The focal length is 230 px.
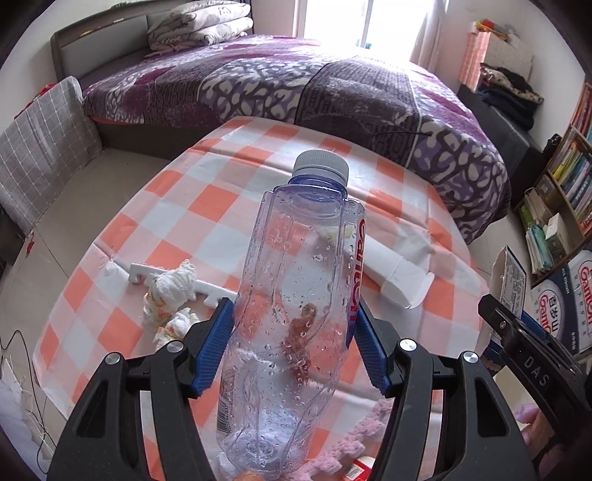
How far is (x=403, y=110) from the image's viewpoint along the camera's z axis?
384 mm

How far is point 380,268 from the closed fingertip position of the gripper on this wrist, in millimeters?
158

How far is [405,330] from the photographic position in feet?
0.75

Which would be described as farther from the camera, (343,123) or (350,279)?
(343,123)

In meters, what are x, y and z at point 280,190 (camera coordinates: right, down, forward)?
(-0.006, -0.027, 0.111)

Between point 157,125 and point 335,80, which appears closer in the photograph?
point 335,80

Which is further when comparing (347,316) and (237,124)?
(237,124)

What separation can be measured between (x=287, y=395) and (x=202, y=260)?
0.21m

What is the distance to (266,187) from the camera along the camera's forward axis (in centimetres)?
33.0

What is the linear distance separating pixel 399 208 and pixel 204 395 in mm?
357

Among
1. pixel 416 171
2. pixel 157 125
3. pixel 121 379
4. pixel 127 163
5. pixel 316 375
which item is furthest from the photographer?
pixel 127 163

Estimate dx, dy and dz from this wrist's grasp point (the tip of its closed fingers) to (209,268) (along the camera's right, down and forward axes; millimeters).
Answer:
(-97, -7, 127)

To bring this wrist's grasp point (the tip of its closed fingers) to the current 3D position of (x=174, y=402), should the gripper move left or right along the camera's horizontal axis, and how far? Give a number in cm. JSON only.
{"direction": "left", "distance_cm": 3.3}

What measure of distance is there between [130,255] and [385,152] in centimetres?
50.4

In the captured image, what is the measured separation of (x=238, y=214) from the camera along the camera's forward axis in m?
0.30

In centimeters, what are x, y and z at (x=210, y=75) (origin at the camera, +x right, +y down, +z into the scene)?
(-22.5, -46.8, 47.2)

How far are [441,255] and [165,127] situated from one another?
83.2 centimetres

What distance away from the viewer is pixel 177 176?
338 mm

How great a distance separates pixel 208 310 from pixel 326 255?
17.8 centimetres

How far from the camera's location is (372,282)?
0.26 metres

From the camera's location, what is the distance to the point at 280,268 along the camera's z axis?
4.00 inches

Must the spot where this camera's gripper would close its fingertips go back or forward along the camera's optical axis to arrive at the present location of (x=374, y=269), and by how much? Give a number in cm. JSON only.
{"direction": "forward", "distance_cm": 12.1}

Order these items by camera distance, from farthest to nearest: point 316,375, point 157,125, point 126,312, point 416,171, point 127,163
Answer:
point 127,163, point 157,125, point 416,171, point 126,312, point 316,375

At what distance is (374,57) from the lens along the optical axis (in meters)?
0.86

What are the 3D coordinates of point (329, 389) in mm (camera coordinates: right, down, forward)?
(18, 70, 93)

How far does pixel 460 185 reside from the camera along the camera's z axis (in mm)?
392

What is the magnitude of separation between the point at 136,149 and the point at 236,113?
645 millimetres
